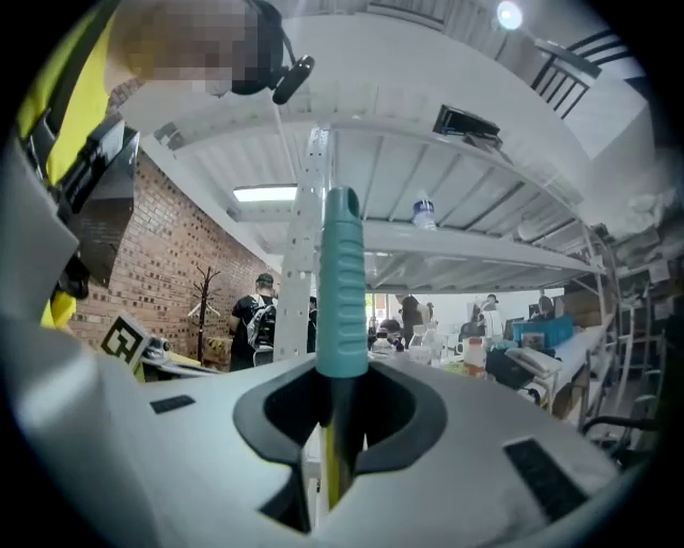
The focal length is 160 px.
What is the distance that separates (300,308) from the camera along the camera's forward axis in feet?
0.771

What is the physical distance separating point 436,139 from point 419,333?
0.618 metres

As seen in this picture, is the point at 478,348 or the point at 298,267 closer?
the point at 298,267

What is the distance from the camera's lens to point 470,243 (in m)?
0.286

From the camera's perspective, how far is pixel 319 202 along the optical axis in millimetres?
291

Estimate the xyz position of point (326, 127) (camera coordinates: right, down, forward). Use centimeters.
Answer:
(-4.9, -40.4, 36.7)

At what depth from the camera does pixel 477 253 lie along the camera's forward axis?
0.924ft

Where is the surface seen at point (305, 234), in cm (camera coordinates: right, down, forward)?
(-6.6, -6.1, 26.6)

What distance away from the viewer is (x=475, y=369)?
338 millimetres

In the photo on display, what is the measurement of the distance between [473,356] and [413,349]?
0.639 feet

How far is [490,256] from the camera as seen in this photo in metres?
0.284

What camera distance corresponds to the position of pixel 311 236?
0.266 meters

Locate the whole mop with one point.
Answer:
(342, 290)

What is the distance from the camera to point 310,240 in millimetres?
263

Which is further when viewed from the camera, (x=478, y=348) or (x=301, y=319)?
(x=478, y=348)

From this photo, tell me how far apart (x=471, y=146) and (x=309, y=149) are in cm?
58.5

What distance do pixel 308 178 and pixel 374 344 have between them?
43.5 cm
